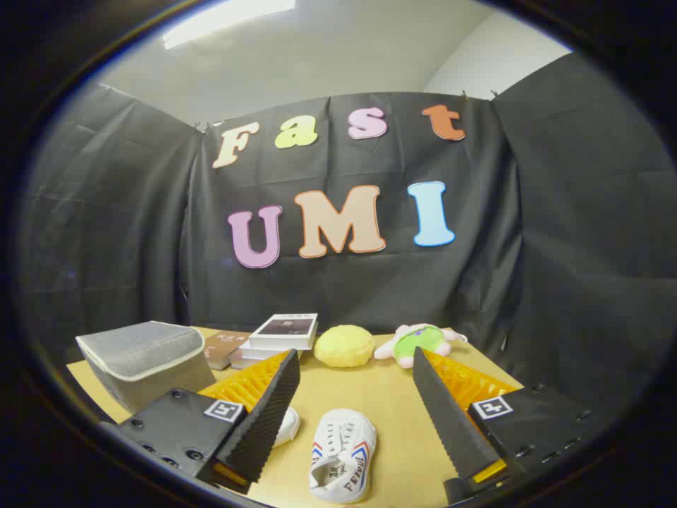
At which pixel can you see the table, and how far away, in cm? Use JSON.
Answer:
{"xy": [391, 395], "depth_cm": 41.3}

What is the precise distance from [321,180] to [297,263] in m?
0.489

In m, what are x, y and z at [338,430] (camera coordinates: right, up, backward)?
(-0.011, -0.327, -0.269)

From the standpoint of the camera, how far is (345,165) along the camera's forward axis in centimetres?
109.8

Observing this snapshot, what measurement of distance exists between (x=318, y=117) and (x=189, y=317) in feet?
5.047

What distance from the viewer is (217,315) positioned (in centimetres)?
114.0

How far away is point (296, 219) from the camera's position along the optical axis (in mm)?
1120

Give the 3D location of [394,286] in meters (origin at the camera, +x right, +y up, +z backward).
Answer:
(0.250, -0.169, -1.008)

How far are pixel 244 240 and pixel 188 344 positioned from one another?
2.744 ft

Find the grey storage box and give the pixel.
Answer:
(141, 360)

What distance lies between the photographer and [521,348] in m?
0.755

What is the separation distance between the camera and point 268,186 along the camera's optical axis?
116.3cm

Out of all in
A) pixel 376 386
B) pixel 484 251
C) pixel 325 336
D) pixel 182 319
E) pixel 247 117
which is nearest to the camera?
pixel 376 386

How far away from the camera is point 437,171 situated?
1.012 meters

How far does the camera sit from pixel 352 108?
1123 mm

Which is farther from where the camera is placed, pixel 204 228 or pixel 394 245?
pixel 204 228

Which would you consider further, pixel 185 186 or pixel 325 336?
pixel 185 186

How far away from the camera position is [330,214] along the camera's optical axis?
3.574ft

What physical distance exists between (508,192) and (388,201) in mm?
615
